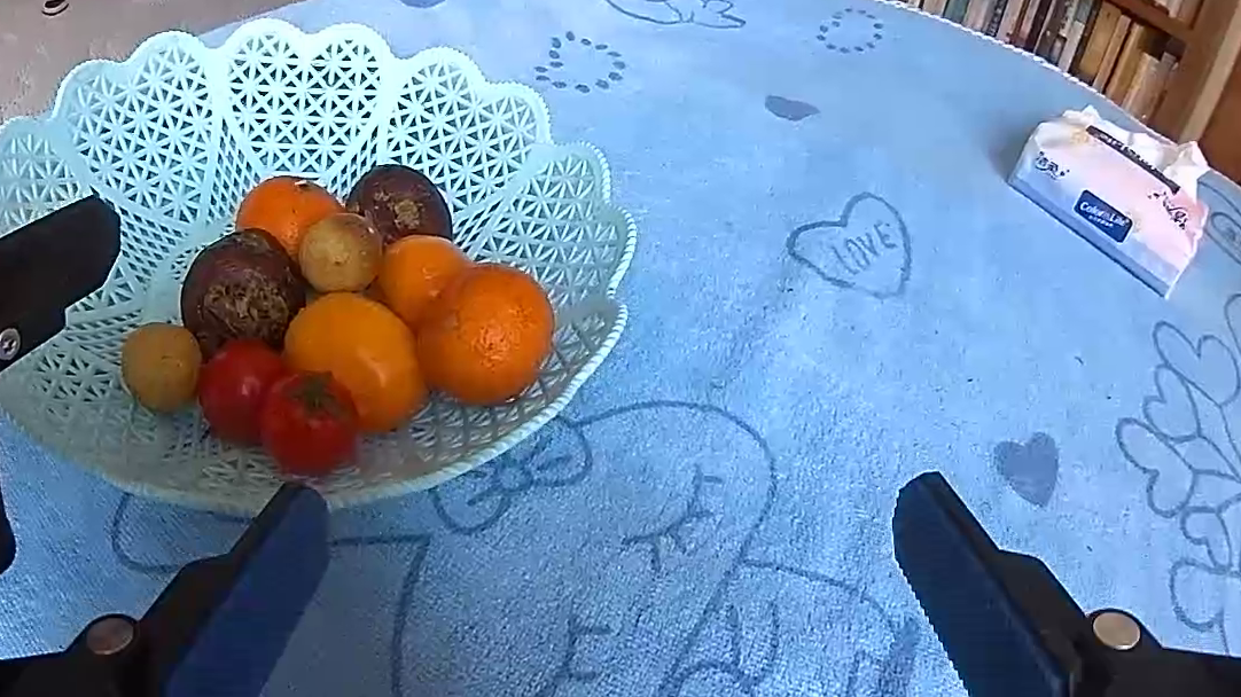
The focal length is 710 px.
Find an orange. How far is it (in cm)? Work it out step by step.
Pixel: (488, 330)
Endpoints: (455, 396), (518, 270)
Size in the image = √((518 - 455)² + (396 - 270)²) = 141 px
True size ≈ 3.8 cm
Depth = focal length · true size / size in the image = 710 · 3.8 / 141 = 19.1 cm
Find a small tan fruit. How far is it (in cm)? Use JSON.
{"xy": [341, 253], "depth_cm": 19.5}
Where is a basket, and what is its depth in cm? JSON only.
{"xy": [174, 128], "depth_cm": 23.4}
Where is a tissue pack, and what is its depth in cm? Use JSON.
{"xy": [1124, 192], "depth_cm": 33.1}
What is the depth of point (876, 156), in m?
0.376
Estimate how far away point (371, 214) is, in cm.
23.1
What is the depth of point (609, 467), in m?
0.206
